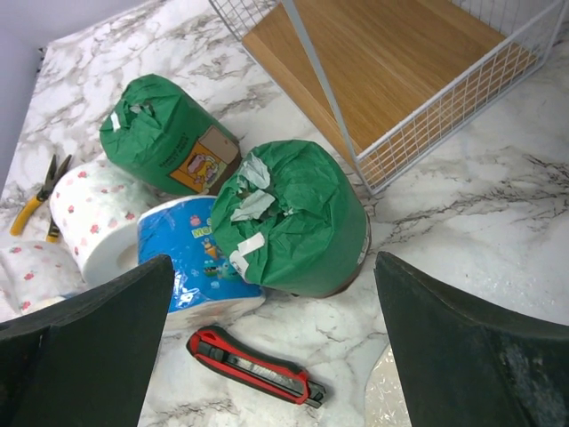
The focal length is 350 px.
Work out how far point (349, 149) is from the camera's viewpoint.
A. 14 centimetres
B. 8 centimetres
C. 4 centimetres
D. 26 centimetres
=> D
What's the spatial distance between point (143, 312) and point (499, 170)?
A. 13 centimetres
B. 21 centimetres
C. 32 centimetres
=> C
Which is more close to camera, point (196, 227) or point (164, 39)?
A. point (196, 227)
B. point (164, 39)
=> A
Say which is nearer to the lens: point (143, 312) or point (499, 170).
A. point (143, 312)
B. point (499, 170)
=> A
I need to know if point (321, 391) is closer than 20 centimetres to the camera.
A. No
B. Yes
=> A
depth of point (348, 405)
A. 31 centimetres
B. 61 centimetres
C. 239 centimetres
D. 121 centimetres
=> A
Estimate the true distance between point (349, 149) and point (321, 391).
A. 21 centimetres
B. 7 centimetres
C. 4 centimetres
D. 12 centimetres
=> A
